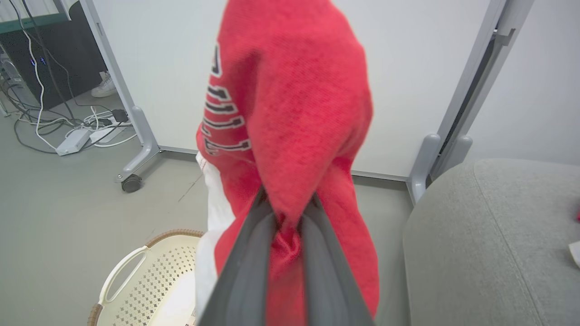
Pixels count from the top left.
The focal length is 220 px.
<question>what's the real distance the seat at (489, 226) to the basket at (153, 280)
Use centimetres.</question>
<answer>Looks like 59.3 centimetres.</answer>
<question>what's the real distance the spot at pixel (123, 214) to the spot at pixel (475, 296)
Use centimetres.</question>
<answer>Looks like 86.2 centimetres.</answer>
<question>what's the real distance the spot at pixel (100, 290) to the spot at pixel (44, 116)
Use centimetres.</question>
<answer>Looks like 139.1 centimetres.</answer>
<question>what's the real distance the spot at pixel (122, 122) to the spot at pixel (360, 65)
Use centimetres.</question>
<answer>Looks like 140.8 centimetres.</answer>
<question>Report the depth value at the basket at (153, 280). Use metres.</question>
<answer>0.458 metres or so.</answer>
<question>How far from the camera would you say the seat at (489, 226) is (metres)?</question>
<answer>0.262 metres or so.</answer>
